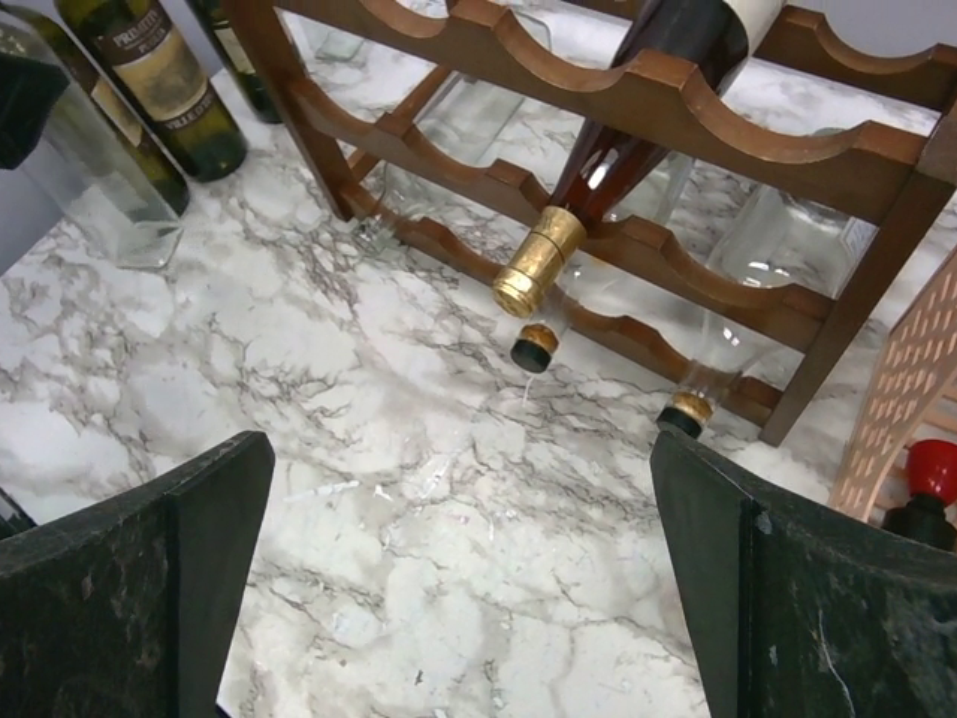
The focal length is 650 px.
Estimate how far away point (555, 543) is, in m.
0.445
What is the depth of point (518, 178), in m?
0.399
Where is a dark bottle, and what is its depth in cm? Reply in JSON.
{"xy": [216, 30], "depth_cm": 58.9}
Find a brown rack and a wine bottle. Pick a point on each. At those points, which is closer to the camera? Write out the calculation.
Brown rack: pixel (877, 171), depth ≈ 23.9 cm
Wine bottle: pixel (124, 29), depth ≈ 51.8 cm
Depths: 23.9 < 51.8
Closer to the camera: brown rack
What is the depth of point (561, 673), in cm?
40.8
